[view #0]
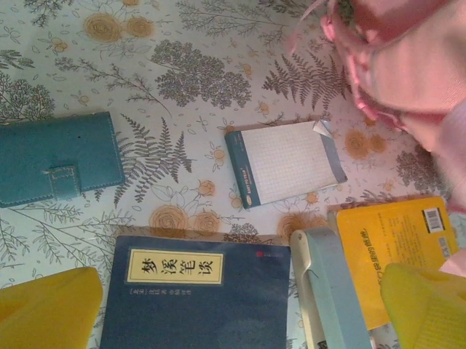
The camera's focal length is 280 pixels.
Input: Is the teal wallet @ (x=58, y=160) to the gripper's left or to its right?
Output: left
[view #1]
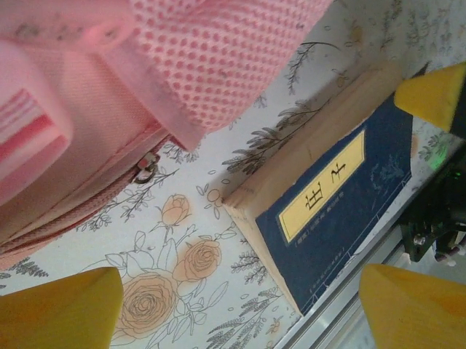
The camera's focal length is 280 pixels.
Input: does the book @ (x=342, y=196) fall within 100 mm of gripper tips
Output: nope
